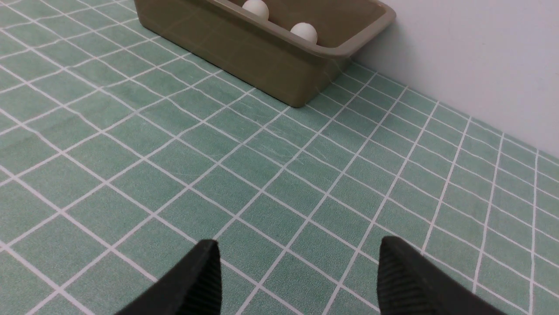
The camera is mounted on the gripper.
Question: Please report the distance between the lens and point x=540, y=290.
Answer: About 0.346 m from the camera.

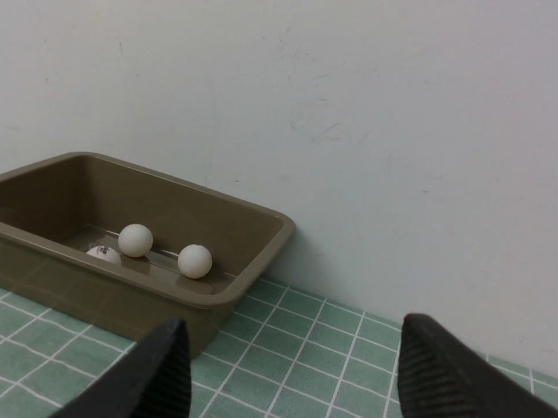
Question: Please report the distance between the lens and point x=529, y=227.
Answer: About 0.545 m from the camera.

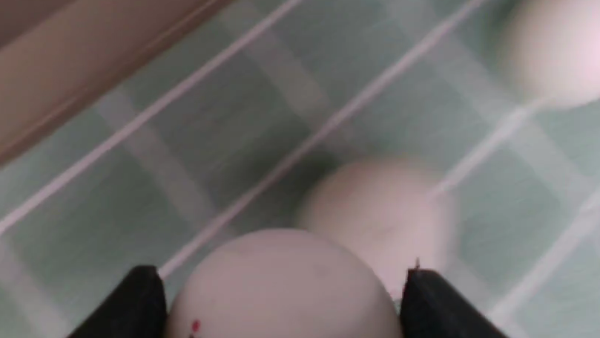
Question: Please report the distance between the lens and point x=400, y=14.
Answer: About 0.207 m from the camera.

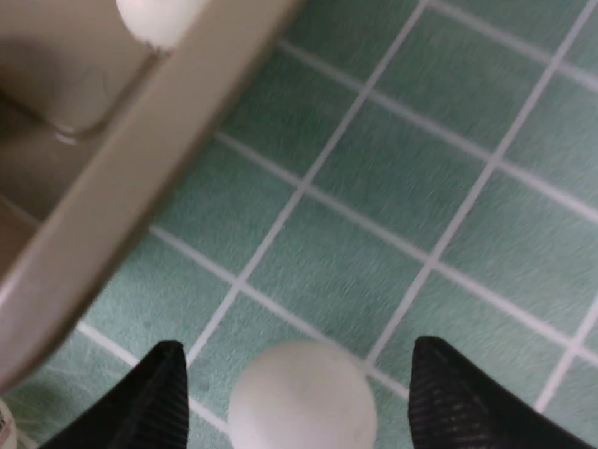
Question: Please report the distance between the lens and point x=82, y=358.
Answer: About 0.142 m from the camera.

